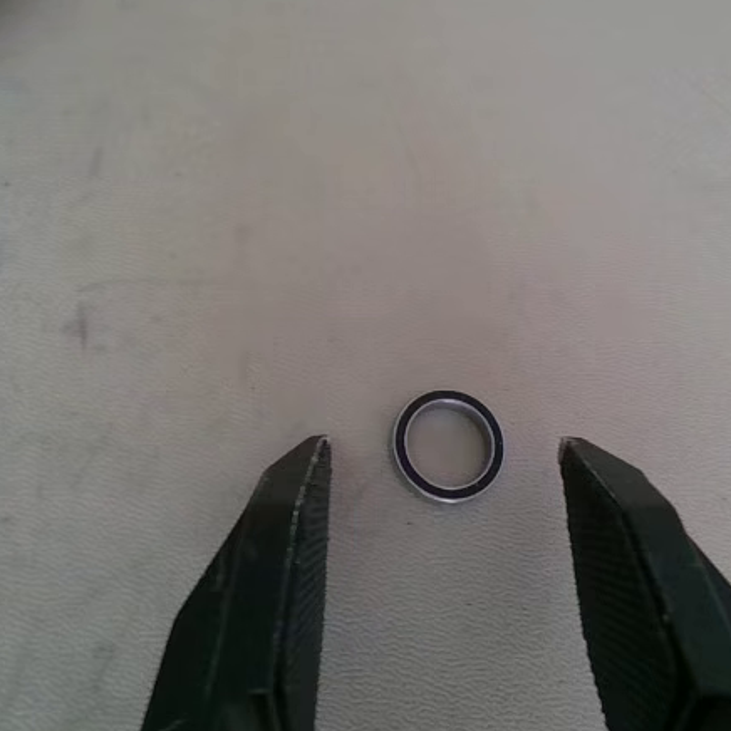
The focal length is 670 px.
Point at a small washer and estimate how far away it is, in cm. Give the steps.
Location: (441, 398)
Endpoints: (448, 391), (448, 502)
Apparent size = 502 - 391 = 111 px
True size ≈ 1.9 cm
Distance = focal length × true size / apparent size = 670 × 1.9 / 111 = 11.5 cm
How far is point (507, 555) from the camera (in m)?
0.105
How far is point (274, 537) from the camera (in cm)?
7.6
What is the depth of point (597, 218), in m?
0.135
